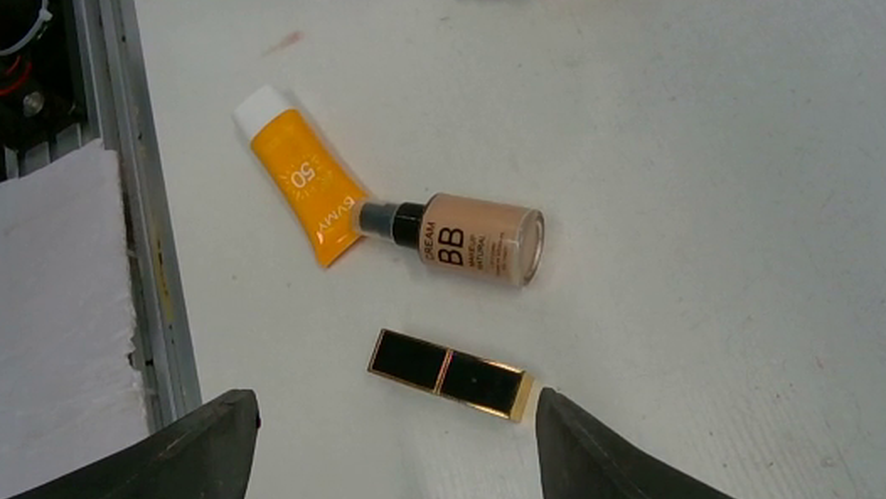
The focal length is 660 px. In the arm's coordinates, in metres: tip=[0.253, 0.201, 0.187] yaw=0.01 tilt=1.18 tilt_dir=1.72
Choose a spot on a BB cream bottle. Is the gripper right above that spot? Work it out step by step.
BB cream bottle: pixel (469, 236)
Spot straight below the gripper: (526, 466)
Error right in the picture ≈ -0.017 m
Error up in the picture ≈ 0.101 m
Picture right, in the arm's axes = (cos(yaw), sin(yaw)) = (cos(0.01), sin(0.01)) = (1.000, 0.010)
Picture up, in the arm's axes = (-sin(yaw), cos(yaw)) = (-0.010, 1.000)
Move = error right × picture right + error up × picture up = -0.017 × (1.000, 0.010) + 0.101 × (-0.010, 1.000) = (-0.018, 0.101) m
Goal = tip + move = (0.253, 0.201) + (-0.018, 0.101) = (0.235, 0.302) m
Length of the move = √((-0.018)² + 0.101²) = 0.103 m
Lined up (within 0.02 m)? 0.103 ≥ 0.02, so no
